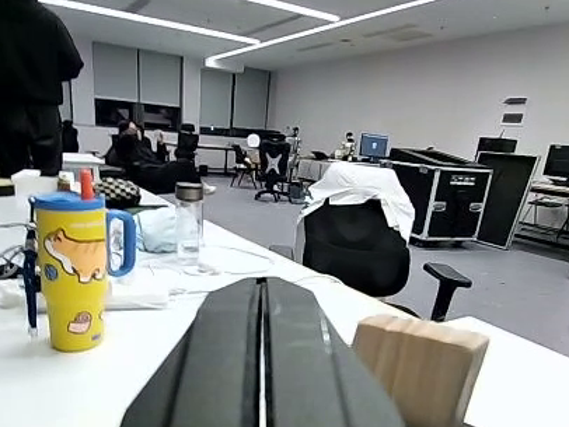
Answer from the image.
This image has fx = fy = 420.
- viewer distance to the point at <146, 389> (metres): 0.064
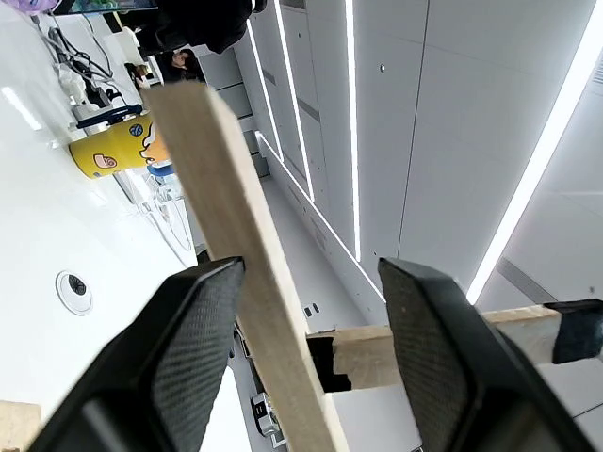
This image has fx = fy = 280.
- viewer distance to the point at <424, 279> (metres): 0.071
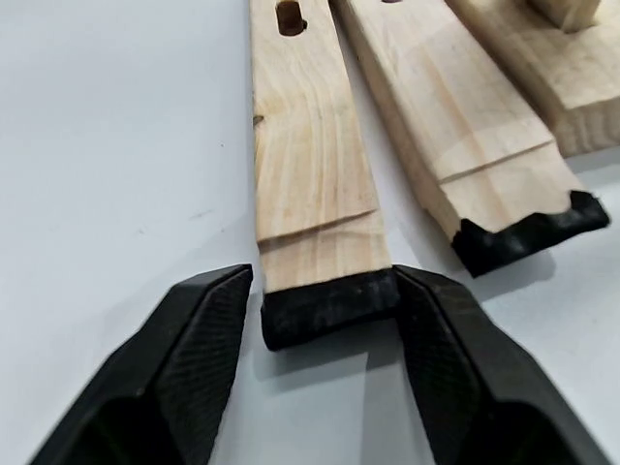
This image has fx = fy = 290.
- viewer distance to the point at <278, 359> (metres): 0.093
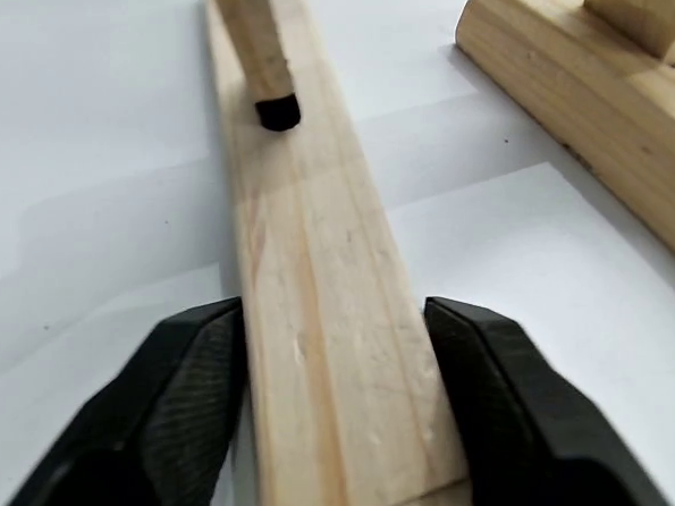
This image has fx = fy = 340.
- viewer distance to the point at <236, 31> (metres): 0.085
